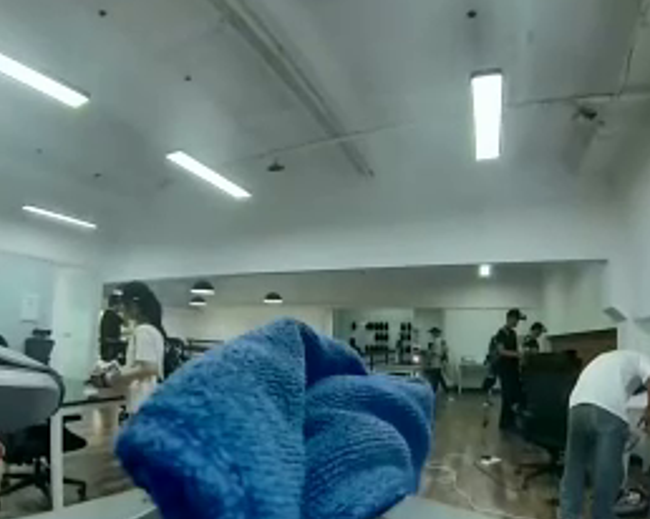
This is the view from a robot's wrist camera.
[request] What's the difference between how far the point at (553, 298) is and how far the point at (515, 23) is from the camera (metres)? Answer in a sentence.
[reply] With the point at (515, 23) set to zero depth, the point at (553, 298) sits at 2.95 metres.
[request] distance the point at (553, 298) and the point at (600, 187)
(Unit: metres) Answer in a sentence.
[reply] The straight-line distance between the point at (553, 298) and the point at (600, 187) is 2.03 metres.
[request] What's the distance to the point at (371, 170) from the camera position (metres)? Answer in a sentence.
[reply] The distance from the camera to the point at (371, 170) comes out to 4.82 metres.
